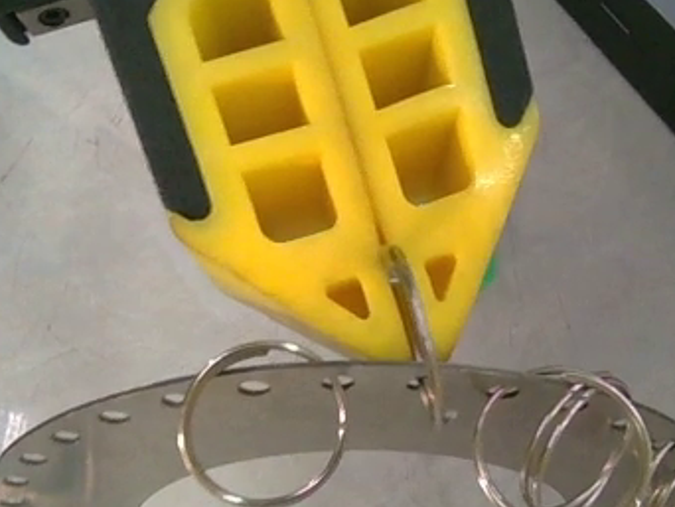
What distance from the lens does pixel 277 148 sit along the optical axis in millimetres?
99

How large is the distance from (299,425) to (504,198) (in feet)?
0.136

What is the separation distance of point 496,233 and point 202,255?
0.127ft

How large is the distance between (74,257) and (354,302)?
23.0 cm

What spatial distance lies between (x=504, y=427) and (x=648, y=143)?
0.279m

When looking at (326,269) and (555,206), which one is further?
(555,206)

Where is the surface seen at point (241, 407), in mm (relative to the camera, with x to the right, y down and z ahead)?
(-13, 21, 103)

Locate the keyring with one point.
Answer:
(186, 446)

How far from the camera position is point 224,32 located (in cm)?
10.2

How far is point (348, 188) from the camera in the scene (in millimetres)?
100

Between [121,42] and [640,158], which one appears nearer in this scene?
[121,42]

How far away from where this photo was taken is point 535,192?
0.331 m

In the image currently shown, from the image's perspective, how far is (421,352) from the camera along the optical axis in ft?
0.335

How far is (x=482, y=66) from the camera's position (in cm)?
10.1

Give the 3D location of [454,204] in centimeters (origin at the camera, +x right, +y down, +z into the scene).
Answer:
(1.5, -0.6, 10.2)

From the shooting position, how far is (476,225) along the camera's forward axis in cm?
10.3

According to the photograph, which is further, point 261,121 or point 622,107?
point 622,107

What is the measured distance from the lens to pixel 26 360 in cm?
28.0
